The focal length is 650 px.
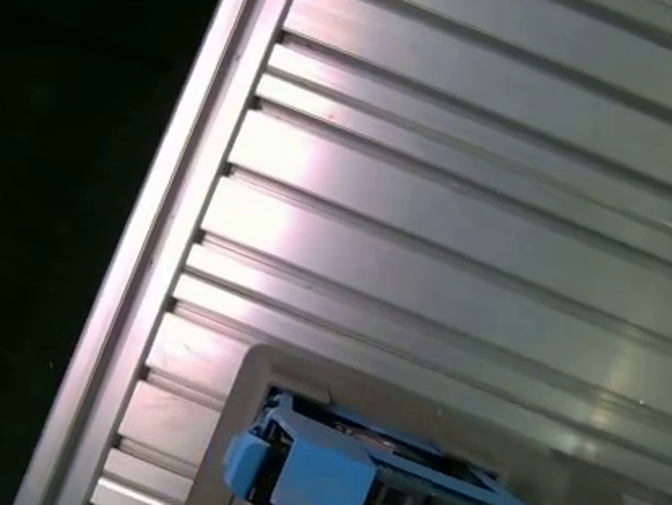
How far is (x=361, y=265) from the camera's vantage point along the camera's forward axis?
13.84 inches

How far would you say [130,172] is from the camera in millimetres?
1149

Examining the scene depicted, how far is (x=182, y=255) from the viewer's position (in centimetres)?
34.7

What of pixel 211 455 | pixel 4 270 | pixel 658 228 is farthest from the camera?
pixel 4 270

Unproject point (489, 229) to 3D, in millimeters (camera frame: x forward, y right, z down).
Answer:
(356, 83, -12)

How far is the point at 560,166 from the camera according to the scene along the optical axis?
0.361 meters

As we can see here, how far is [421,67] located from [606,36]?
104 millimetres

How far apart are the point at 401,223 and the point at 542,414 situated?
0.130 m

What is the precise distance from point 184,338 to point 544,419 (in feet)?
0.657

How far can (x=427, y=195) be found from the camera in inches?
14.05

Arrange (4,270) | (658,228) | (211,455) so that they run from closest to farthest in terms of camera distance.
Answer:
(211,455), (658,228), (4,270)

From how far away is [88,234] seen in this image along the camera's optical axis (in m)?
1.136

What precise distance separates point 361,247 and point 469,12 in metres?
0.144

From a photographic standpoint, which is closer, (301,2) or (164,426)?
(164,426)

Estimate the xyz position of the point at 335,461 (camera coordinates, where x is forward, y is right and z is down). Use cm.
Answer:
(18.5, 0.0, 6.2)

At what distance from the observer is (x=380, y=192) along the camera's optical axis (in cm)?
35.6

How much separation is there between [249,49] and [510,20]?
145 mm

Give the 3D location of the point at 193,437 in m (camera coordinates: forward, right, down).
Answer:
(0.336, -0.076, 0.099)

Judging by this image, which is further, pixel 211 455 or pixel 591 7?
pixel 591 7

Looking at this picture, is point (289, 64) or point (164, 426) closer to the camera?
point (164, 426)

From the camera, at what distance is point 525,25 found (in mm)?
368

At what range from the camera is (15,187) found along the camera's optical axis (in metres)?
1.144

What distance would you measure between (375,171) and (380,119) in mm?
29
